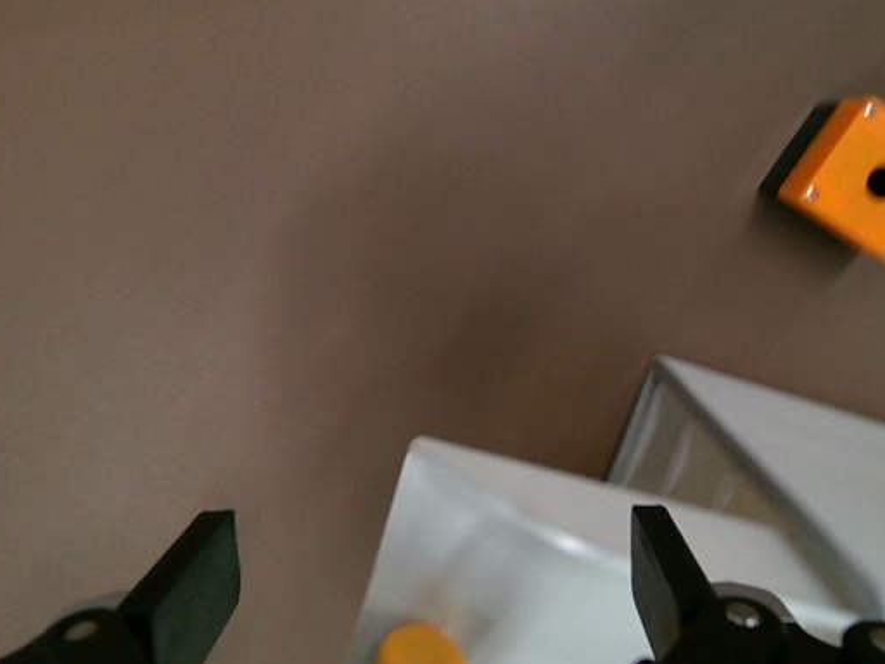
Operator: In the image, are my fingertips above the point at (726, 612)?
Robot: yes
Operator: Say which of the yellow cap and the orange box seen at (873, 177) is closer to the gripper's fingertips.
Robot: yellow cap
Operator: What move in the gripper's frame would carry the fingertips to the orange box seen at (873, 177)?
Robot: right: 0.259 m, up: 0.092 m, forward: 0.259 m
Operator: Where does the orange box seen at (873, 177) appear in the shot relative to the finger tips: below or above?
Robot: above
